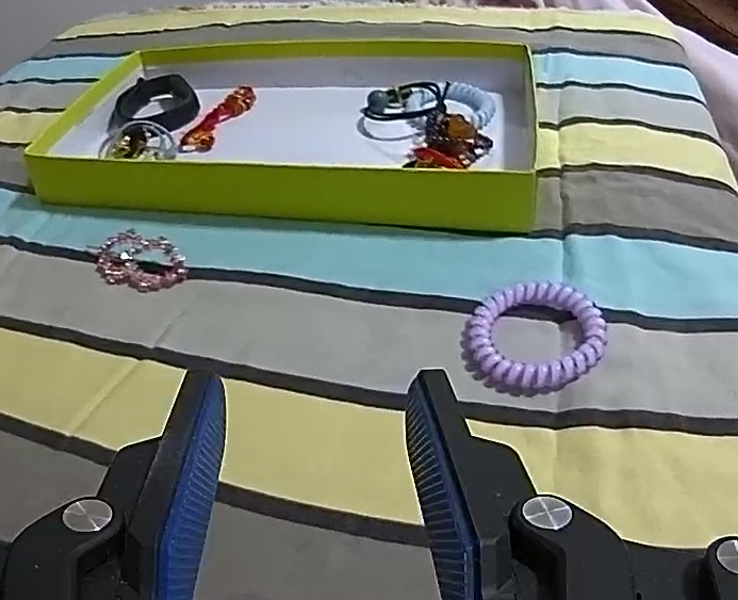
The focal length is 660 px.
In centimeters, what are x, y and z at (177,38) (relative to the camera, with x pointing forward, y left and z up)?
(52.1, 16.6, 22.6)

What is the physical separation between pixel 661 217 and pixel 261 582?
237mm

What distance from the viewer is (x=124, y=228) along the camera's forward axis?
12.68 inches

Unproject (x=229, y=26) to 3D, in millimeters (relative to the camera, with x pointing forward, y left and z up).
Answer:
(531, 121, 240)

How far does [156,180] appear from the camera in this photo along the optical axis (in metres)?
0.316

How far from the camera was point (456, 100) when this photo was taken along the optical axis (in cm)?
39.2

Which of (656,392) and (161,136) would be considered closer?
(656,392)

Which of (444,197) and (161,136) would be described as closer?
(444,197)

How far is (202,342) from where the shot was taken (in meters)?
0.263

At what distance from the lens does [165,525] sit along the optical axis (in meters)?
0.080

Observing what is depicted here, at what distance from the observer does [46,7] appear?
1220 millimetres

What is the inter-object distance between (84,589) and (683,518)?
0.183 meters

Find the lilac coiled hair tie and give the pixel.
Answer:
(535, 339)

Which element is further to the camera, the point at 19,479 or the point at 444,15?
the point at 444,15

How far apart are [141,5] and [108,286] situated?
48.88 inches

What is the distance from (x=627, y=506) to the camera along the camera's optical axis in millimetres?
194

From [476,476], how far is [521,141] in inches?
11.52

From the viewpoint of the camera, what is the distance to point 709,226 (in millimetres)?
286
